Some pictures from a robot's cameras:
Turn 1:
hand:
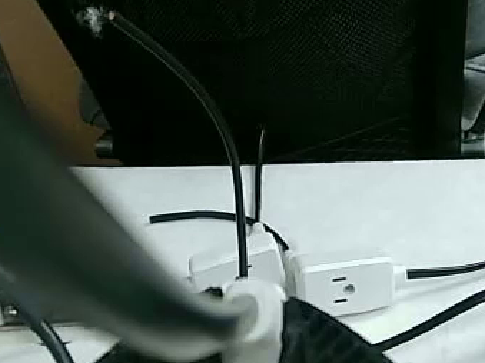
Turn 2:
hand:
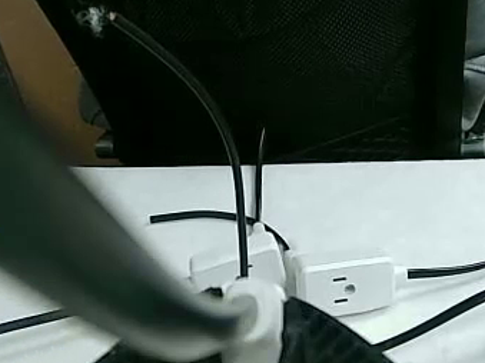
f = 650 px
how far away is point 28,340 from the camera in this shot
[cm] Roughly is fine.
It's roughly 36cm from the lens.
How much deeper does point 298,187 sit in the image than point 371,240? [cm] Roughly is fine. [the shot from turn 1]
About 7cm.
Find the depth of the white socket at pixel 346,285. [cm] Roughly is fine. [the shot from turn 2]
It's 32cm away.
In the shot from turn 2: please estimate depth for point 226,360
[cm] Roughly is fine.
I'd say 12cm.
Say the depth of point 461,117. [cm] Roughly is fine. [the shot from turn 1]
The depth is 68cm.
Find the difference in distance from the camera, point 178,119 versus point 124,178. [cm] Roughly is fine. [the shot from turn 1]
Roughly 22cm farther from the camera.
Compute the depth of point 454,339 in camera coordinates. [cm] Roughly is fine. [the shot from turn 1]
Point 454,339 sits about 31cm away.
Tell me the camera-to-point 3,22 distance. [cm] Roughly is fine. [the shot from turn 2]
105cm or so.
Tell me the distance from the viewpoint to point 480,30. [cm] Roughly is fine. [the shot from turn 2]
Depth: 67cm.
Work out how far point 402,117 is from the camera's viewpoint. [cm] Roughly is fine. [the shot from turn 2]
Around 68cm.
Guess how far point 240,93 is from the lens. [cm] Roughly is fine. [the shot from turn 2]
About 69cm.
